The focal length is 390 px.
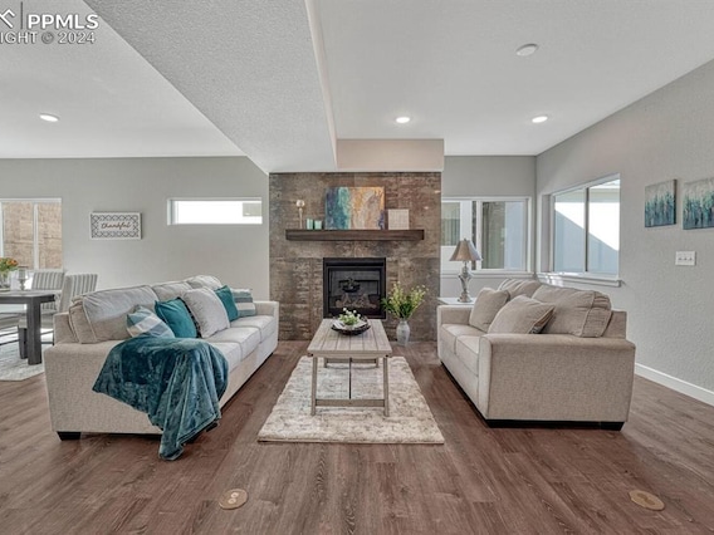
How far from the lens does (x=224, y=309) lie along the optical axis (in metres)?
3.83

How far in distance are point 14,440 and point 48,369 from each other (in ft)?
1.72

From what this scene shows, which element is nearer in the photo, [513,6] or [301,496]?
[301,496]

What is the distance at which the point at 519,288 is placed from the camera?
150 inches

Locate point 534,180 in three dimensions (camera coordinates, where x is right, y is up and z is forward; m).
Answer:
(2.81, 1.39, 6.22)

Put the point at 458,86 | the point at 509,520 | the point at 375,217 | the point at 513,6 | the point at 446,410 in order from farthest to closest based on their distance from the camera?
the point at 375,217, the point at 458,86, the point at 446,410, the point at 513,6, the point at 509,520

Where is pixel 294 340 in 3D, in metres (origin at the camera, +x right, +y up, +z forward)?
(-0.89, -1.04, 5.44)

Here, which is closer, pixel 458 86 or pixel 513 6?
pixel 513 6

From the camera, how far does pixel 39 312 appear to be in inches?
162

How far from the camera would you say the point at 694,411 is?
305 centimetres

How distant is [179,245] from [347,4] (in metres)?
4.91

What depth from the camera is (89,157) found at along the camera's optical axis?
6.07 metres

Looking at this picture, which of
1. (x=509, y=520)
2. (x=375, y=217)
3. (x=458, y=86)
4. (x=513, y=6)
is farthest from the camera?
(x=375, y=217)

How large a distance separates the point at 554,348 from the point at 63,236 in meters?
7.13

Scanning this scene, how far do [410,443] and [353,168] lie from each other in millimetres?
3882

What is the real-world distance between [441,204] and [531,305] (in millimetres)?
3367

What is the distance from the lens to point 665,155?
366cm

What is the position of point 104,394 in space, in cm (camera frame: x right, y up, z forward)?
(-160, -81, 238)

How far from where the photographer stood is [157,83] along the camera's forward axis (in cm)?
346

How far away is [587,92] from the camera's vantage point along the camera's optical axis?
379 centimetres

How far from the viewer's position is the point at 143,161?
609 centimetres

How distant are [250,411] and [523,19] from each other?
10.9 ft

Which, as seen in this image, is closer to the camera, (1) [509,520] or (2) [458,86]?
(1) [509,520]
